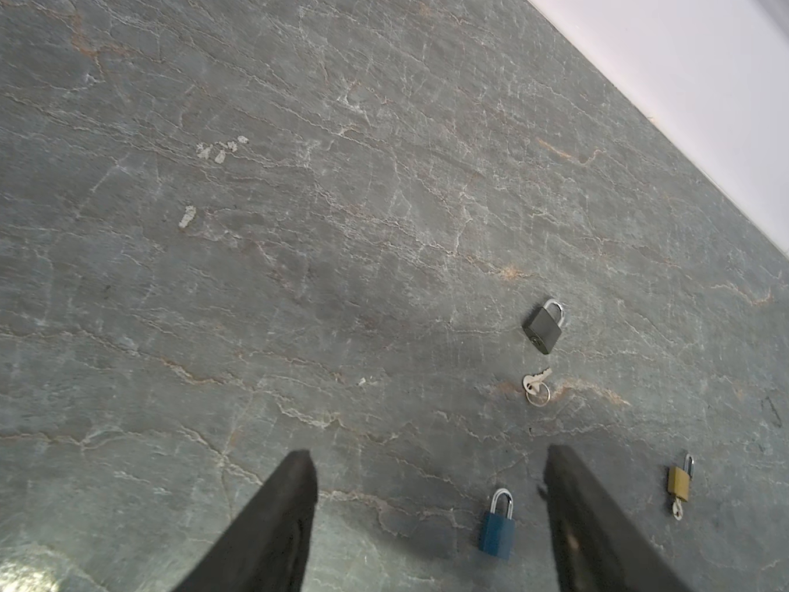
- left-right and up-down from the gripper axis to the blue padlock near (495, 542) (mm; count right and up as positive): (+56, -224)
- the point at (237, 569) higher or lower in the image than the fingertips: lower
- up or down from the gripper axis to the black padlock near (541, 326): down
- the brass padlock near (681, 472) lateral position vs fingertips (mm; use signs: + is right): +269
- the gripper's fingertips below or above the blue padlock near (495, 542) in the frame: above
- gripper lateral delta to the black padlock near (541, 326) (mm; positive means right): +116
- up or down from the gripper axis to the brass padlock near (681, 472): down
